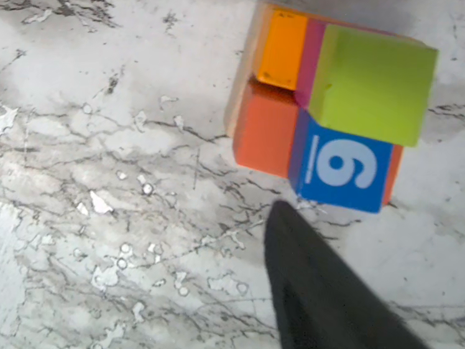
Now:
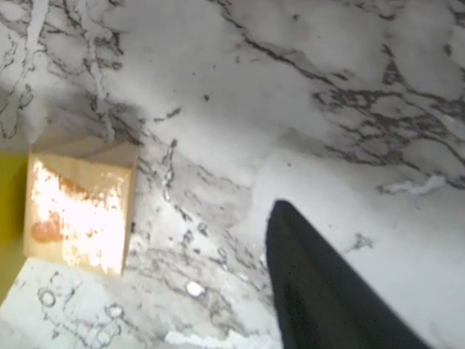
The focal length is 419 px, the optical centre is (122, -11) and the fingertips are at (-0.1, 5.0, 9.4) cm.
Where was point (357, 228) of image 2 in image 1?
[16, 46]
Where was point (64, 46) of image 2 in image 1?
out of view
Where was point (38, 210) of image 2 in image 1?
out of view
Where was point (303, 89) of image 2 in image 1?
out of view
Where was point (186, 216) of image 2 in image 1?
out of view
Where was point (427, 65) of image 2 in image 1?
out of view
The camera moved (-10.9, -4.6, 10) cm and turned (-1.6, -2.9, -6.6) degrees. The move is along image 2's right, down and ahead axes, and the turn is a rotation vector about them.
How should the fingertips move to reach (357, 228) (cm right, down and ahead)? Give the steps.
In image 1: (16, 46)
Lens distortion: small
With the camera's turn undone = (16, 46) rotated by (1.6, 2.9, 6.6) degrees = (33, 22)
Parallax in x = 33 − 357 = -324 px
Pixels from centre = 33 − 122 = -89 px
Depth = (focal length × move right − pixels from centre × move ahead) / parallax = (419 × (-10.9) − (-89) × 10) / (-324) = (-4567.1 − (-890)) / (-324) = -3677.1 / (-324) = 11.3 cm
Right of the camera ≈ 6.4 cm
Down from the camera ≈ 6.0 cm
From the fingertips = (right, down, depth) − fingertips = (6.4, 6.0, 11.3) − (-0.1, 5.0, 9.4) = (6.5, 1.0, 1.9) cm
If I closed now, would that point be between the fingertips? no
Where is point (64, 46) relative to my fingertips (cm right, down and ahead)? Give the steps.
In image 1: out of view, so can't triangulate
Depth ≈ 12.6 cm
Right of the camera = (x − centre x) × depth / focal length = (64 − 122) × 12.6 / 419 = -1.7 cm
Down from the camera = (y − centre y) × depth / focal length = (46 − (-11)) × 12.6 / 419 = 1.7 cm
From the fingertips = (right, down, depth) − fingertips = (-1.7, 1.7, 12.6) − (-0.1, 5.0, 9.4) = (-1.6, -3.3, 3.2) cm
If I closed now, would that point be between the fingertips? no
